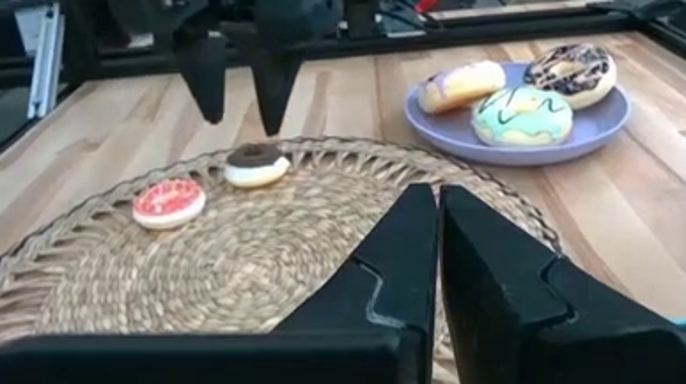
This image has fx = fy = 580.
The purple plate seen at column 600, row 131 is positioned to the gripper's right.
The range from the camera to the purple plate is 48.0 cm.
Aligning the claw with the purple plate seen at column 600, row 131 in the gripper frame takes 16.1 cm right and 12.1 cm down.
